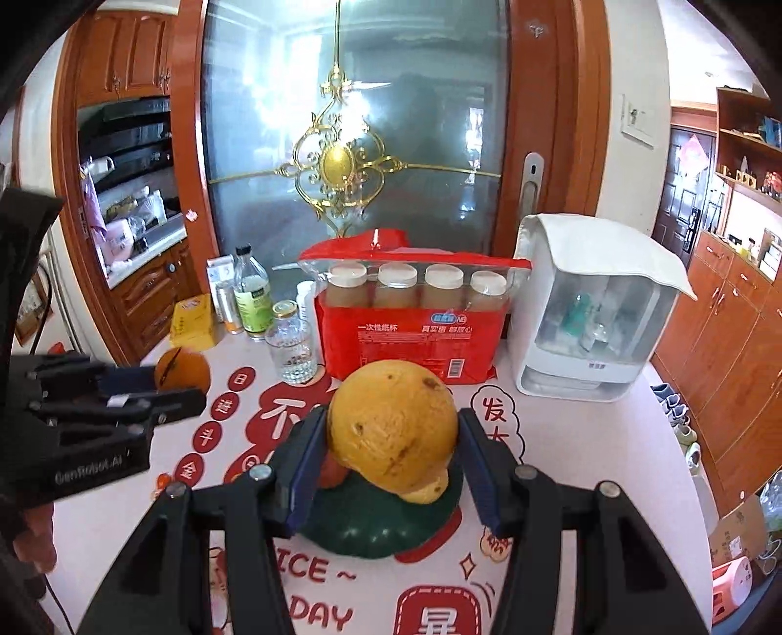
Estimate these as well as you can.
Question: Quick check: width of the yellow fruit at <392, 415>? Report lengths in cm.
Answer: 4.9

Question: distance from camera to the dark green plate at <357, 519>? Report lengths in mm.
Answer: 307

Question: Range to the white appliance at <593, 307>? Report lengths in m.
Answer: 0.369

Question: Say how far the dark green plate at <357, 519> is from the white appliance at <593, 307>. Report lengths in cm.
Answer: 43.3

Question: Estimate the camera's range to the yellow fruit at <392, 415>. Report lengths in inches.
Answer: 3.8

